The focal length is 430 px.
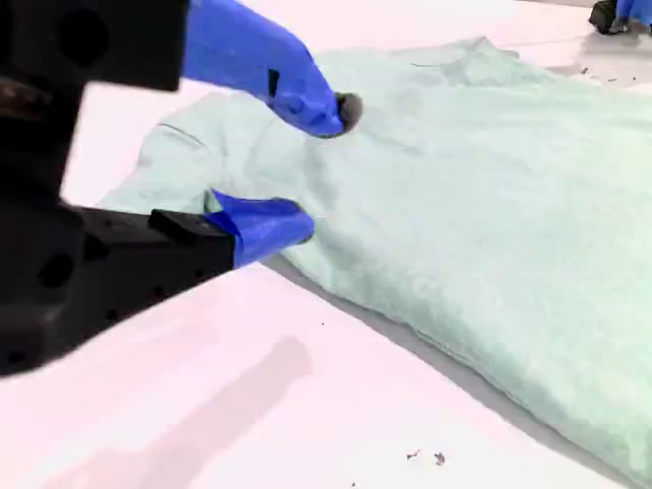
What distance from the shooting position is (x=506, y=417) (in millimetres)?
123

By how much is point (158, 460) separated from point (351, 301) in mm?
76

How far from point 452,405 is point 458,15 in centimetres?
44.1

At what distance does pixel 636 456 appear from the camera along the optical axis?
0.11 metres

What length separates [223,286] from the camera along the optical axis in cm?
16.4

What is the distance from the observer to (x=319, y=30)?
42.1 centimetres

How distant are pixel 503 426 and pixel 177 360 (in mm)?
99

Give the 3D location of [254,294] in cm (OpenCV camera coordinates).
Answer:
(-3.5, 2.4, 16.1)

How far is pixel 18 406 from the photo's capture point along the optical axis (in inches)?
5.14

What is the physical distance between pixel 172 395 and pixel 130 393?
0.041 feet

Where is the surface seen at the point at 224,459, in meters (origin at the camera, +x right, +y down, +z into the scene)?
(-0.032, 0.065, 0.117)

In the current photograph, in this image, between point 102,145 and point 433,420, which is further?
point 102,145

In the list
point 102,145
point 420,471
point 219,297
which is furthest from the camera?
point 102,145

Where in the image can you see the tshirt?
(489, 183)

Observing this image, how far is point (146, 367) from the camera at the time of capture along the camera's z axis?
0.456 ft

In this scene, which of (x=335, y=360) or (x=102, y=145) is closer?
(x=335, y=360)

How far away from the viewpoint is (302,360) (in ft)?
0.46

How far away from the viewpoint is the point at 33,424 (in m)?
0.13
